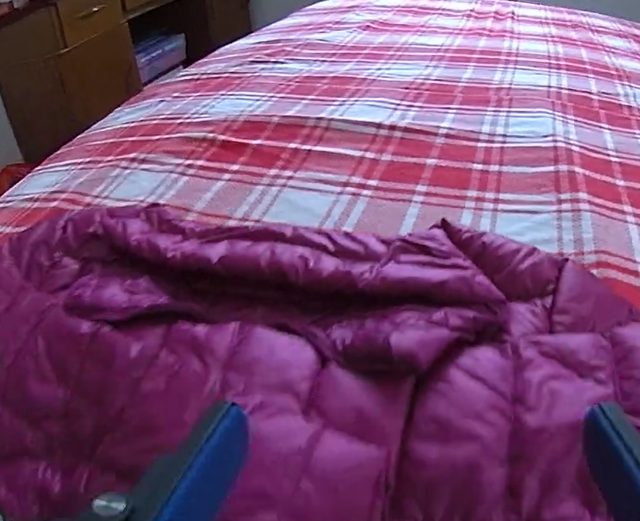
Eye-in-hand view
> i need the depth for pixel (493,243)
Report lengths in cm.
about 25.7 centimeters
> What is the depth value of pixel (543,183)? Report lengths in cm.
about 33.9 centimeters
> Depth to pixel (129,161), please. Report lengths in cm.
about 44.2 centimeters
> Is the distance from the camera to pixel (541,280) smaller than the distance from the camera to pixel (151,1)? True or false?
true
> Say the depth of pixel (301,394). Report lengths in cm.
about 19.9 centimeters
